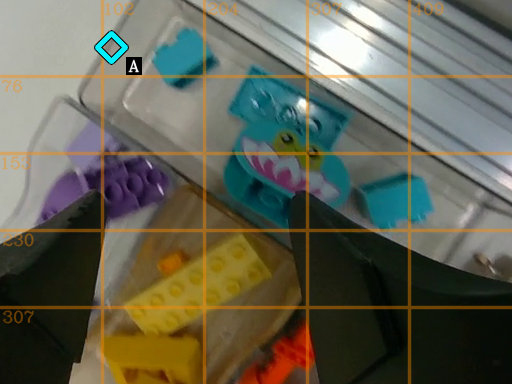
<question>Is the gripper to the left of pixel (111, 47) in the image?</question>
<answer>no</answer>
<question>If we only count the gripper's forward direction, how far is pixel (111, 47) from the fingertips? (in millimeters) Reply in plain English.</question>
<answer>That'd be 154 mm.</answer>
